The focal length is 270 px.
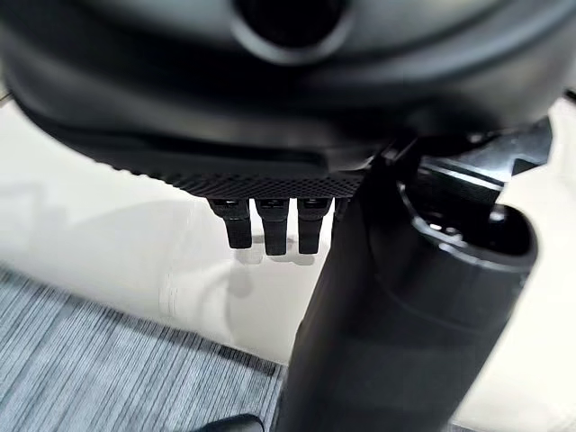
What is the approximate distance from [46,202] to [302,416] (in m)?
0.280

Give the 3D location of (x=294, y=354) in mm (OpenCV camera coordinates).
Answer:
(-2, 48, 103)

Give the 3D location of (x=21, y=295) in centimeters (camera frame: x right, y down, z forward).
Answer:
(-56.3, 14.0, 54.4)

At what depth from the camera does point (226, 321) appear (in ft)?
0.838

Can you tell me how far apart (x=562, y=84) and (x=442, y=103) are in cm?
2.5

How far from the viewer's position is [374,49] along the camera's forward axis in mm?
43

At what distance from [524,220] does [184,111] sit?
0.077m

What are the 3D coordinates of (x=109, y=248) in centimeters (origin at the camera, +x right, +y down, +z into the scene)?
(-17.3, 2.0, 24.7)

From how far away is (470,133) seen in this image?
56mm

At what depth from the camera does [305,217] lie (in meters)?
0.136

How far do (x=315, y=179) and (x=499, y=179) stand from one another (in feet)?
0.148

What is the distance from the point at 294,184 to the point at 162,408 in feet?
2.104

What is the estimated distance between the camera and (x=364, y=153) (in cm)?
6.1

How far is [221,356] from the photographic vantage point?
57.4cm

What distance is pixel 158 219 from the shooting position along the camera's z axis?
0.250 metres

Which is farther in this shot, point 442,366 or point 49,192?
point 49,192

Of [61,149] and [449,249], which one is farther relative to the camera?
[61,149]

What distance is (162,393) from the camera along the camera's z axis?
54.0 centimetres

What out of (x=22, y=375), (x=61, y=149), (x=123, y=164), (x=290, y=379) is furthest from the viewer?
(x=22, y=375)

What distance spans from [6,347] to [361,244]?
30.29 inches

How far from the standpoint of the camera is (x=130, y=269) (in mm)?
249

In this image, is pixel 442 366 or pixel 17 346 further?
pixel 17 346

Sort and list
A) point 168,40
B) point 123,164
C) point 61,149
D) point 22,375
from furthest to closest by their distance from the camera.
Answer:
point 22,375
point 61,149
point 123,164
point 168,40
